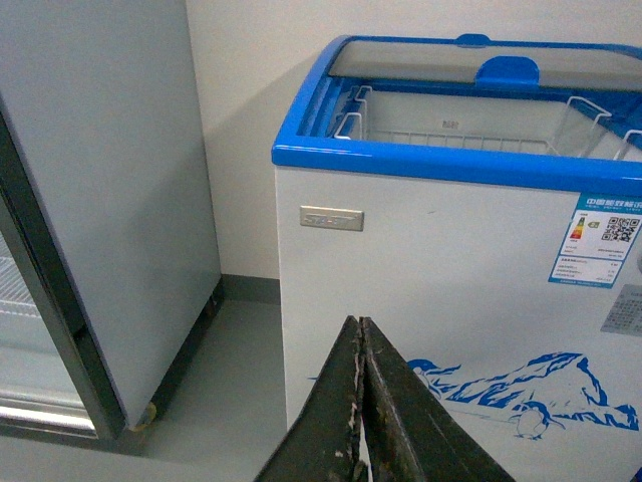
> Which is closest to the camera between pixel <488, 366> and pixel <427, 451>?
pixel <427, 451>
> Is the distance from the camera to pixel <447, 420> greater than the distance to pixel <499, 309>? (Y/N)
N
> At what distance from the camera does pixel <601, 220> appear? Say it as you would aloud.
three hundred eighty-two millimetres
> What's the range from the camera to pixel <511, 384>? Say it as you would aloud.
five hundred eleven millimetres
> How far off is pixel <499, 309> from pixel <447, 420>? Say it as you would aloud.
four hundred thirty millimetres
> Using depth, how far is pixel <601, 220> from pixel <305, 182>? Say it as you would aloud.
two hundred ninety-one millimetres
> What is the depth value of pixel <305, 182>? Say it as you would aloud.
four hundred fourteen millimetres
